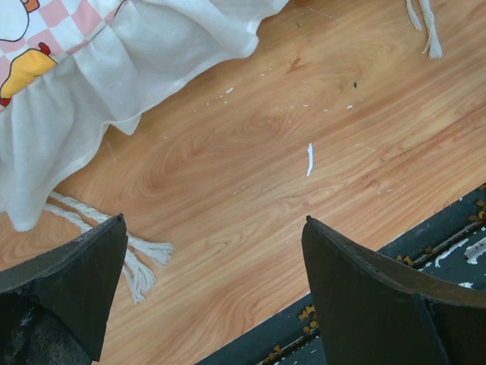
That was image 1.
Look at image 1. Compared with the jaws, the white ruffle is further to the left in the image.
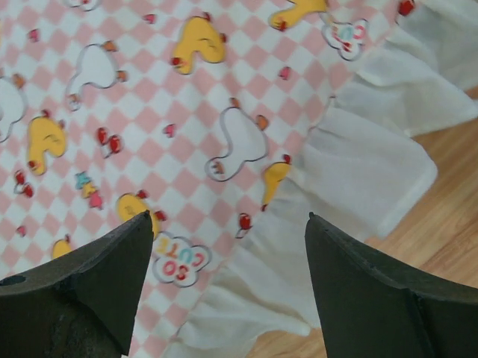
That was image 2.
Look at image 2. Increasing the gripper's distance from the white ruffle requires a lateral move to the left.
